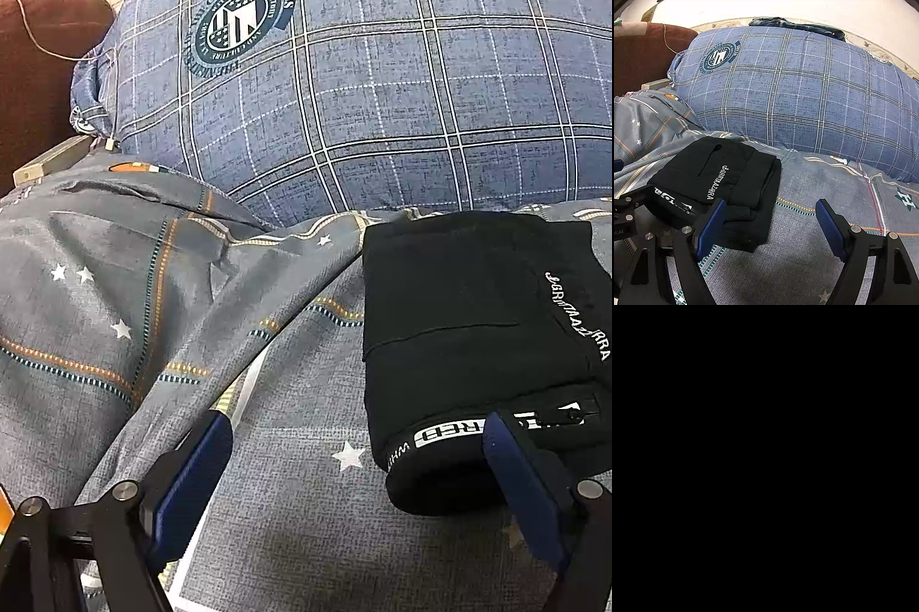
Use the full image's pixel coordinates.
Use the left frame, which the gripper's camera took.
Seen from the camera, the surface at <385, 28> lies at a depth of 0.337 m.
Comparing how far the large blue checked pillow at <435, 82> and the surface at <184, 110> are from the camera, the nearer is the large blue checked pillow at <435, 82>.
The estimated distance from the surface at <143, 68> to the large blue checked pillow at <435, 82> is 0.375 m.
Checking the surface at <574, 422> against the surface at <143, 68>, the farther from the camera turns out to be the surface at <143, 68>.
The depth of the surface at <433, 204> is 0.412 m.
The picture puts the surface at <571, 29> at a depth of 0.283 m.
The scene depth at the surface at <338, 79> is 0.366 m.
